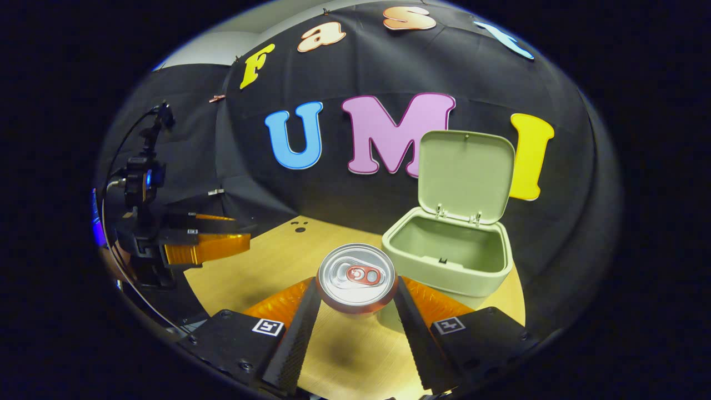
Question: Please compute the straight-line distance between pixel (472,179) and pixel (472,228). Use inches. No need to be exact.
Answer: Around 5 in

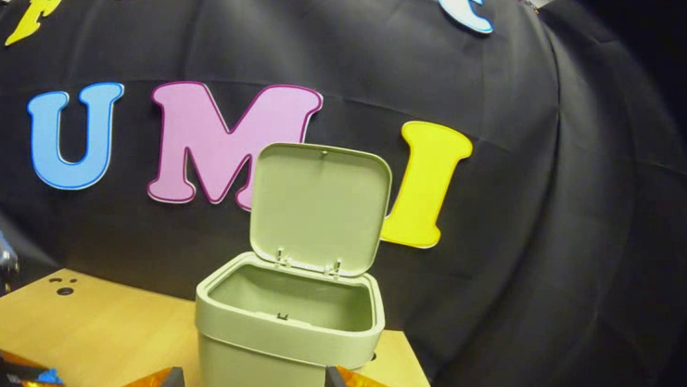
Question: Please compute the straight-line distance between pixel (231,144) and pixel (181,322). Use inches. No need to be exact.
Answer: Around 19 in

